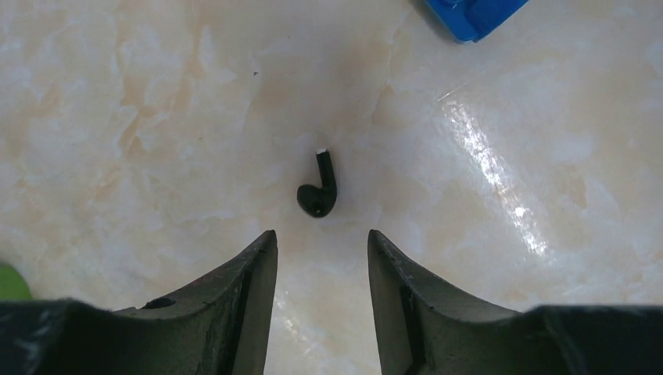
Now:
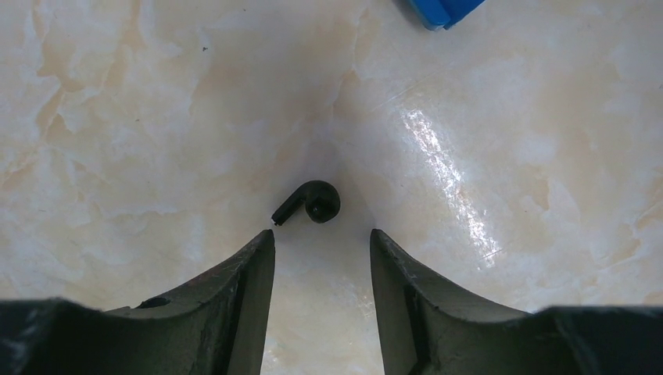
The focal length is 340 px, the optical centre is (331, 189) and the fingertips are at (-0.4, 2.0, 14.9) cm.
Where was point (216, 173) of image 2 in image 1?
[267, 182]
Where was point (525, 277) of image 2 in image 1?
[565, 274]
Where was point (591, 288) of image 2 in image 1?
[636, 285]
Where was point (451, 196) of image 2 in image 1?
[486, 197]
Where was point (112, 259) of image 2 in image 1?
[181, 258]
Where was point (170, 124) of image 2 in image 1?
[227, 141]
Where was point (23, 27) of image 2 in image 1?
[109, 66]
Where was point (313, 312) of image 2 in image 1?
[359, 306]
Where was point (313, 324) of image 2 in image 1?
[359, 317]
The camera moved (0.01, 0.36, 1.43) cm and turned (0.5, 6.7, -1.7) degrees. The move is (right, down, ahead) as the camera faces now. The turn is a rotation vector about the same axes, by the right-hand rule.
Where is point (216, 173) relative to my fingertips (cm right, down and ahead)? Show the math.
Match in image 1: (267, 182)
Lens distortion: small
Without the rotation = (267, 182) rotated by (-0.5, -6.7, 1.7) degrees = (225, 182)
Shift in x = 225 − 216 = 9 px, too small to triangulate
Depth ≈ 14.8 cm
Right of the camera = (x − centre x) × depth ÷ focal length = (216 − 331) × 14.8 ÷ 340 = -5.0 cm
Down from the camera = (y − centre y) × depth ÷ focal length = (173 − 189) × 14.8 ÷ 340 = -0.7 cm
Offset = (right, down, depth) − fingertips = (-5.0, -0.7, 14.8) − (-0.4, 2.0, 14.9) = (-4.6, -2.7, -0.1) cm
Between the fingers? no
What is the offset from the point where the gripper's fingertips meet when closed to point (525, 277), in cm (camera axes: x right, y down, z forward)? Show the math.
Match in image 1: (565, 274)
Lens distortion: small
Without the rotation = (565, 274) rotated by (-0.5, -6.7, 1.7) degrees = (509, 277)
Shift in x = 509 − 525 = -16 px
Pixels from centre = 509 − 331 = 178 px
Depth = (focal length × move right − pixels from centre × move ahead) ÷ shift = (340 × 0.01 − 178 × 1.43) ÷ (-16) = (3.4 − 254.54) ÷ (-16) = -251.14 ÷ (-16) = 15.7 cm
Right of the camera = (x − centre x) × depth ÷ focal length = (525 − 331) × 15.7 ÷ 340 = 9.0 cm
Down from the camera = (y − centre y) × depth ÷ focal length = (277 − 189) × 15.7 ÷ 340 = 4.1 cm
Offset = (right, down, depth) − fingertips = (9.0, 4.1, 15.7) − (-0.4, 2.0, 14.9) = (9.4, 2.1, 0.8) cm
Between the fingers? no
